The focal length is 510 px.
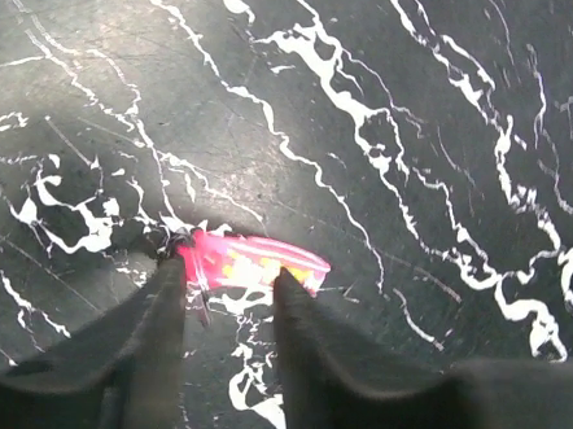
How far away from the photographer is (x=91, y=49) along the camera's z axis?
0.200m

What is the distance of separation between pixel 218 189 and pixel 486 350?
198 millimetres

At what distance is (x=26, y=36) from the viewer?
0.621 feet

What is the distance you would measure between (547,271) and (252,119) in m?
0.215

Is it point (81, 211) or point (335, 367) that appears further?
point (81, 211)

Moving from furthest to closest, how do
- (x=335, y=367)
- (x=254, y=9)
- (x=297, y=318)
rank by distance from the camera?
1. (x=254, y=9)
2. (x=297, y=318)
3. (x=335, y=367)

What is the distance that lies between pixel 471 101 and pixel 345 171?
84 mm

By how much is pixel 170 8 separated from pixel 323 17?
2.86 inches

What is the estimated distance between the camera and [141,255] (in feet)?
0.730

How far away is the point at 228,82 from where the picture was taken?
22.6 centimetres

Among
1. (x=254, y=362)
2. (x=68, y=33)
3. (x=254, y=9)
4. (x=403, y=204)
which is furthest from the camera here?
(x=403, y=204)

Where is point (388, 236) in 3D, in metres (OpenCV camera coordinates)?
(0.053, 0.012, 0.276)

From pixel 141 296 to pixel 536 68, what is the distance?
273mm

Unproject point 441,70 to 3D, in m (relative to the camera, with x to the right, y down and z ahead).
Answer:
(0.080, -0.075, 0.273)

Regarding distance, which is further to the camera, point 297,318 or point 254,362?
point 254,362

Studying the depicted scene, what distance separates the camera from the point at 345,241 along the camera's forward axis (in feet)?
0.872

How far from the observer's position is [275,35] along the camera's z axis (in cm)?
23.2

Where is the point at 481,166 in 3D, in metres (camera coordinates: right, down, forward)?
(0.108, -0.027, 0.294)

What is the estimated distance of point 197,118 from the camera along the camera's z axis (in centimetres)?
22.3

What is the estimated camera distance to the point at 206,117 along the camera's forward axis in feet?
0.737

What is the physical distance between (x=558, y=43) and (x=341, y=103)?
5.65 inches

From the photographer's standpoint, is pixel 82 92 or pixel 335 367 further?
pixel 82 92

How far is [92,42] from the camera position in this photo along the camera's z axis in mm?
200
